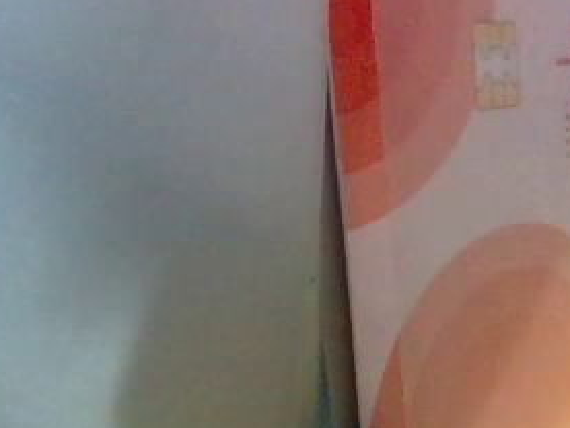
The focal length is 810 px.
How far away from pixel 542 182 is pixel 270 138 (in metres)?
0.04

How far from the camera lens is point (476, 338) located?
3.97 inches

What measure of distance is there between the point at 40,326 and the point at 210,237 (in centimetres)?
1.8

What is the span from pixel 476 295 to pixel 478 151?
0.02 metres

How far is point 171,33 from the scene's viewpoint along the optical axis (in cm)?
7.6

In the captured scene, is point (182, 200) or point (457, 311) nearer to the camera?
point (182, 200)

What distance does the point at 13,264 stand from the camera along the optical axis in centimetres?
6.9

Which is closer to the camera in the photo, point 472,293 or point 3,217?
point 3,217

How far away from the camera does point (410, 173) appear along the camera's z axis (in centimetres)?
9.3

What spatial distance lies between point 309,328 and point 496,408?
0.100 feet

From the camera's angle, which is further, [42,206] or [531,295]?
[531,295]

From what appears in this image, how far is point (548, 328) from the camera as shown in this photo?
10.9cm

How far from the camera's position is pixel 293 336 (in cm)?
9.0

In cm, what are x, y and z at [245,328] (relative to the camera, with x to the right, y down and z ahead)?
(-0.4, 1.2, 8.5)

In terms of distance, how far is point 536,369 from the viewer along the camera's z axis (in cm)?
10.8

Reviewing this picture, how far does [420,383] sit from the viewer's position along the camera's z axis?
3.78 inches

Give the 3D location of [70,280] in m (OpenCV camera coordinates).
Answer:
(-0.018, 0.006, 0.073)

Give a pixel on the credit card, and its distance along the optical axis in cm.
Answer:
(482,254), 10.0 cm
